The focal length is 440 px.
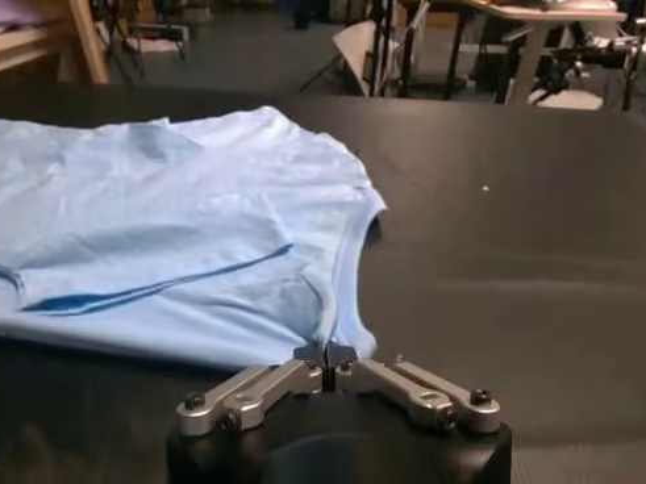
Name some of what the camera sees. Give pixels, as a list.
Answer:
- hem (338, 334)

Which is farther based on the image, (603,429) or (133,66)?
(133,66)

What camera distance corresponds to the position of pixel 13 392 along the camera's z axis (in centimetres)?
21.4

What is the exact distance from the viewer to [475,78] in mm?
3609

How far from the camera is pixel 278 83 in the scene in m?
3.458

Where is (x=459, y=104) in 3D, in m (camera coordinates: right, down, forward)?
(0.180, -0.182, 0.585)

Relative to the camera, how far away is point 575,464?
195mm

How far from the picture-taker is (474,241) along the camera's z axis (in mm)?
333

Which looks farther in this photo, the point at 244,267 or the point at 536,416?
the point at 244,267

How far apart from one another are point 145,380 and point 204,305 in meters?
0.053

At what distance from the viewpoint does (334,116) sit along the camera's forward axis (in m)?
0.541

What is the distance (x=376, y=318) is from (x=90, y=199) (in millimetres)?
240

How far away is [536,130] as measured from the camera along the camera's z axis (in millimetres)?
517

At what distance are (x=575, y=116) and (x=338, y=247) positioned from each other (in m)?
0.438

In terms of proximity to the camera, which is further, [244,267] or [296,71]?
[296,71]

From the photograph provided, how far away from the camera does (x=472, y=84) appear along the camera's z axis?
3.545 meters

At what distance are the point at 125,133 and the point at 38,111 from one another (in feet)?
0.687

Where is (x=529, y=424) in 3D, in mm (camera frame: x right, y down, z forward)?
(99, 87, 210)
